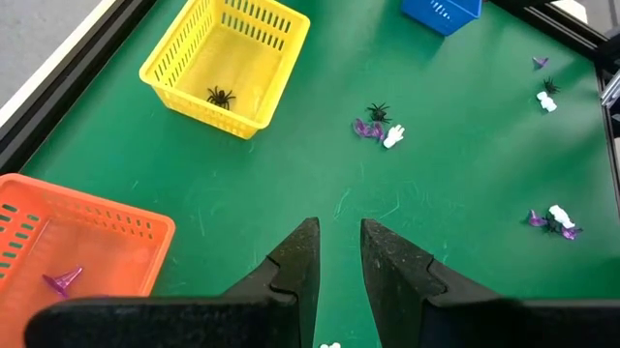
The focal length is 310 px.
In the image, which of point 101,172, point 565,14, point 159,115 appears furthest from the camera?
point 565,14

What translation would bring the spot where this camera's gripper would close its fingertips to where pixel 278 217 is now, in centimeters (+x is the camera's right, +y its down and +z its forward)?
(-4.4, 2.0, 20.1)

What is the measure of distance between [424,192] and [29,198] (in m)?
0.370

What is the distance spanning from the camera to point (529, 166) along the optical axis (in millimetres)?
455

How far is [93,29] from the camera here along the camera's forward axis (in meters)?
0.304

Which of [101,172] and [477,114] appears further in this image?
[477,114]

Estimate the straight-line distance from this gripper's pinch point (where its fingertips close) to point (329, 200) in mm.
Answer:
225

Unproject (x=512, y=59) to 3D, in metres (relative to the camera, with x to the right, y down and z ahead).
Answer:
(0.346, -0.204, 0.535)

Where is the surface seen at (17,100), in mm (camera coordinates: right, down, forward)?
(-252, -66, 266)

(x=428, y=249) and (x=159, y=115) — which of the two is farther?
(x=428, y=249)

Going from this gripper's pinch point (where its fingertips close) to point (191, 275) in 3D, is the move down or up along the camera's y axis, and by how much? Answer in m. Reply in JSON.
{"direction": "down", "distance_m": 0.066}

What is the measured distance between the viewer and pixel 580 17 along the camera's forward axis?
658 millimetres

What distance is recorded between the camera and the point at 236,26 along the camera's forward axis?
358 millimetres

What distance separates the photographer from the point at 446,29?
481 millimetres

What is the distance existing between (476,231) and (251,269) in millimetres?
275

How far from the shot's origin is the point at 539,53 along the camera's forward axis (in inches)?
22.46

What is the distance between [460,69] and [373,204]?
0.286 meters

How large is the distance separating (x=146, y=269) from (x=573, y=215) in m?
0.551

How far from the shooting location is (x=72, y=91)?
28.2 cm

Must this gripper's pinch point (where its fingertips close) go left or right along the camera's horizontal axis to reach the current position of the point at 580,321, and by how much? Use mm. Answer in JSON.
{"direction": "right", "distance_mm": 21}

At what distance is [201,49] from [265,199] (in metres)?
0.181

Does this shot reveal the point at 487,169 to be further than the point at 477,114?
No

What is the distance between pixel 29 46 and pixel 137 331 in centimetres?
153.6

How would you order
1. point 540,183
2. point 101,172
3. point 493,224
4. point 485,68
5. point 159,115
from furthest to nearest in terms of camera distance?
point 485,68, point 540,183, point 493,224, point 159,115, point 101,172

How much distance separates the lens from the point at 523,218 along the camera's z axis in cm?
41.6

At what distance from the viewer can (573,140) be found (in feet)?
1.678

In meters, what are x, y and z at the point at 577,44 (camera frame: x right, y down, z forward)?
(0.521, -0.261, 0.610)
